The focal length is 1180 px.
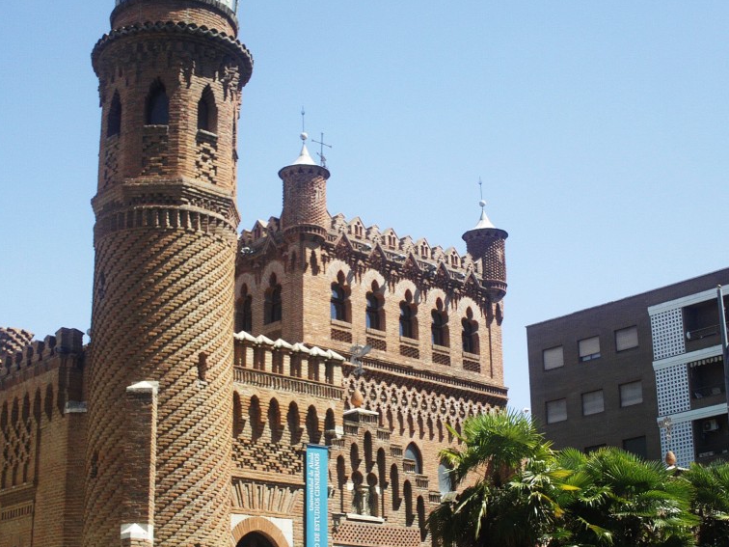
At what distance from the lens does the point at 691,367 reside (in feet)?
181

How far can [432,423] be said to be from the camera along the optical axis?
3958 centimetres

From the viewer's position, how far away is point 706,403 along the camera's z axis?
54.4 metres

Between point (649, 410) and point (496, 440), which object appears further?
point (649, 410)

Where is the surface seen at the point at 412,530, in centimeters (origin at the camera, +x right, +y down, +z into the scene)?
(130, 700, 3196)

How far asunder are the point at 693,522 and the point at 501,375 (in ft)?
54.2

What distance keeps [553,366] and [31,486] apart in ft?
124

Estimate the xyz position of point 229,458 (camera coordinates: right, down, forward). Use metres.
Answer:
(-3.07, 4.20, 26.57)

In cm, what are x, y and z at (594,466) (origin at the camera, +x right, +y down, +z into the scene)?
(549, 460, 2801)

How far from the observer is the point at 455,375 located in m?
41.3

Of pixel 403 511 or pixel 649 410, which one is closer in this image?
pixel 403 511

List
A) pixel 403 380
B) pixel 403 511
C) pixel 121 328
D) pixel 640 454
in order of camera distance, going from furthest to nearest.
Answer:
1. pixel 640 454
2. pixel 403 380
3. pixel 403 511
4. pixel 121 328

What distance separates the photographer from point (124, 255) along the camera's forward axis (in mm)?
26354

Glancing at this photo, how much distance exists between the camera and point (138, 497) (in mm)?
24253

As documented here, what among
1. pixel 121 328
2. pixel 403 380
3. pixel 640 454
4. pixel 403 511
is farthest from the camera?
pixel 640 454

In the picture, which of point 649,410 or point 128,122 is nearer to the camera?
point 128,122

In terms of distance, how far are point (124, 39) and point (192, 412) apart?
9.15 m

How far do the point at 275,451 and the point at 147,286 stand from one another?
5301 millimetres

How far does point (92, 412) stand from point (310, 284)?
12.9 metres

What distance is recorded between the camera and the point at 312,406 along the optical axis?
29.5 meters

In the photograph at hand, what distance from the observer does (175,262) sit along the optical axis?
2629 centimetres

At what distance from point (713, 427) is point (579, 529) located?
98.6ft

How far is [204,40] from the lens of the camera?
92.5ft
